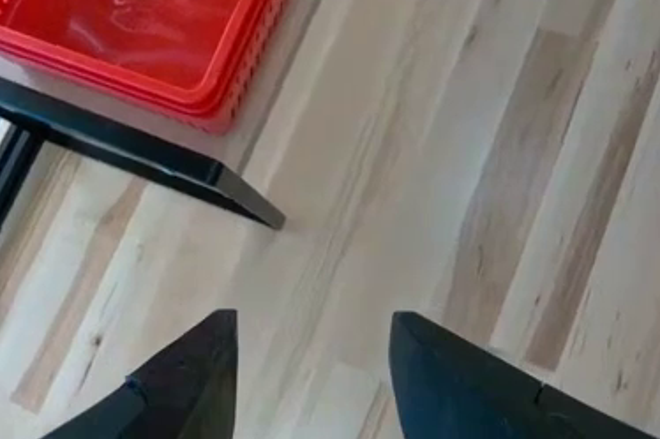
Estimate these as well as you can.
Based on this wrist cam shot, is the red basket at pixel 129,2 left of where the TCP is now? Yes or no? yes
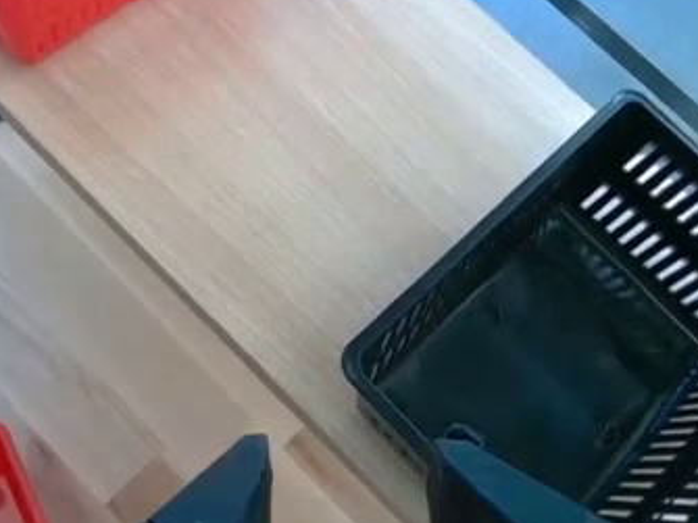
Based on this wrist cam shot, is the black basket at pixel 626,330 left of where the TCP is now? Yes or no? no
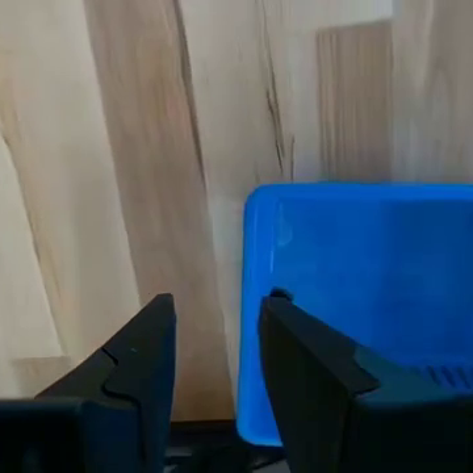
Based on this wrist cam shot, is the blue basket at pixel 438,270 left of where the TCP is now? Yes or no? no
